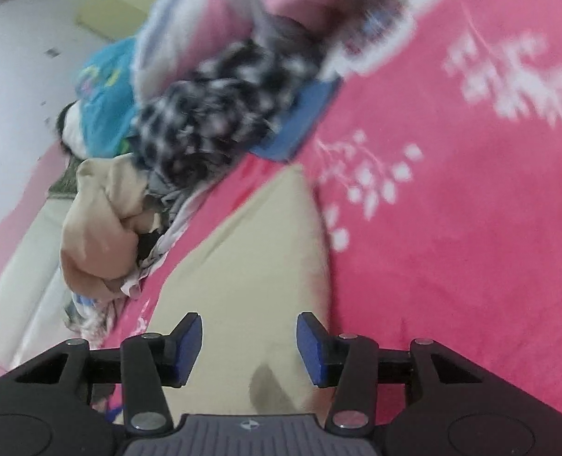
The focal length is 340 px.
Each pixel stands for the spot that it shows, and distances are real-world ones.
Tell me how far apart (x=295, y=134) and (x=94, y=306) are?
64.7 centimetres

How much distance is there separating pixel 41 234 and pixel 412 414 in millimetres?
1448

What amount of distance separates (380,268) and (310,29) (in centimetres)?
46.9

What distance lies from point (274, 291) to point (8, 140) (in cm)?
173.0

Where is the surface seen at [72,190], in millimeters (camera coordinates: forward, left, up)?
(1255, 860, 164)

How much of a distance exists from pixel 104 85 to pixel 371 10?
676 mm

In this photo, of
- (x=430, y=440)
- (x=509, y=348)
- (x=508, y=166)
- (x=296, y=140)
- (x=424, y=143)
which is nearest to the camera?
(x=430, y=440)

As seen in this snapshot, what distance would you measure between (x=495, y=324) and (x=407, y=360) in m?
0.06

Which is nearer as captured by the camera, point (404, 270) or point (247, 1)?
point (404, 270)

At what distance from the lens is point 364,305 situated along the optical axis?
0.18 m

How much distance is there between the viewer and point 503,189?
143 mm

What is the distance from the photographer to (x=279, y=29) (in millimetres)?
498

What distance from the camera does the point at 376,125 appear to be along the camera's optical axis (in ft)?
0.92

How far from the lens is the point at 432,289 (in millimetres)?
152

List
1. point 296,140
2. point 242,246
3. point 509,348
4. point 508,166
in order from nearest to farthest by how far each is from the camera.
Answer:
1. point 509,348
2. point 508,166
3. point 242,246
4. point 296,140

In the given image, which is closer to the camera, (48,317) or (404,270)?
(404,270)

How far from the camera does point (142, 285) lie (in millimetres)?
722

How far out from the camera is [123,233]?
66.7 centimetres

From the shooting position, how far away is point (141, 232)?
2.354ft

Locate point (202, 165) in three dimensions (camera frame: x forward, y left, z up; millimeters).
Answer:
(638, 146, 120)

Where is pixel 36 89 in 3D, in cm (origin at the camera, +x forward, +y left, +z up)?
(146.6, 133.4, 79.6)

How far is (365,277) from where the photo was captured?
0.20 metres

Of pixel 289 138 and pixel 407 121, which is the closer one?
pixel 407 121
